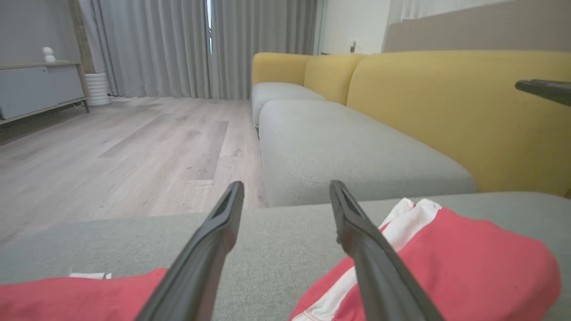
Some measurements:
Q1. I wonder if the garment at (469, 263) is further away from the camera than the spot at (287, 92).
A1. no

Q2. Which is closer: the spot at (104, 99), the spot at (472, 278)?
A2. spot at (472, 278)

Q3. Please compare the spot at (346, 158) and the spot at (228, 73) and say which is nearer to the camera.
A3. spot at (346, 158)

